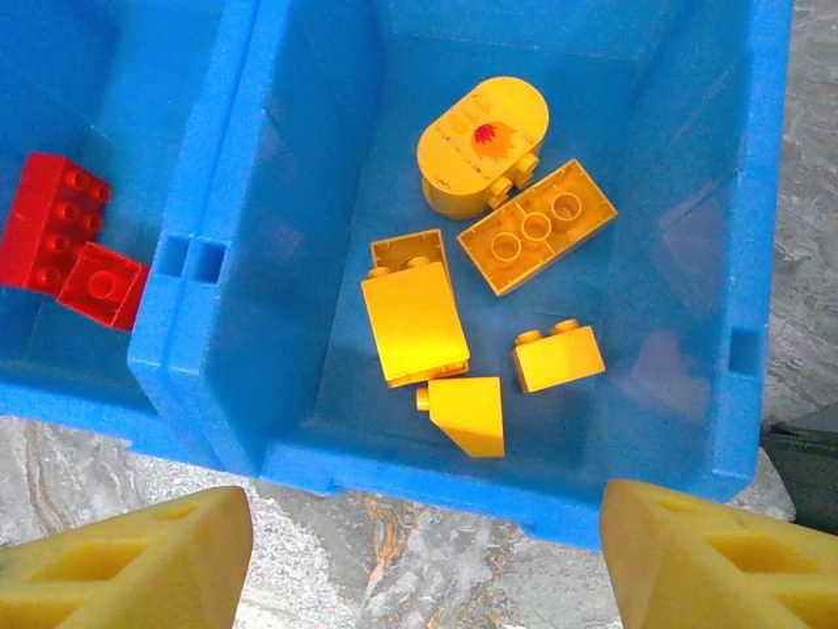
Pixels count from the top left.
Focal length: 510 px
Turn this photo upside down. Is the yellow brick located at (557,359) then to the left or right of the gripper?
left

Suppose the image were accidentally flipped left-to-right. On which side of centre would the yellow brick located at (557,359) then be, left or right?
left

In a top-to-bottom list of what's in the photo, would the yellow lego located at (478,151) be placed after the yellow brick located at (557,359)?
no

Using screen coordinates where y increases downward, is the dy needed to move a cursor from the yellow brick located at (557,359) to the yellow lego located at (478,151) positive or negative?
negative

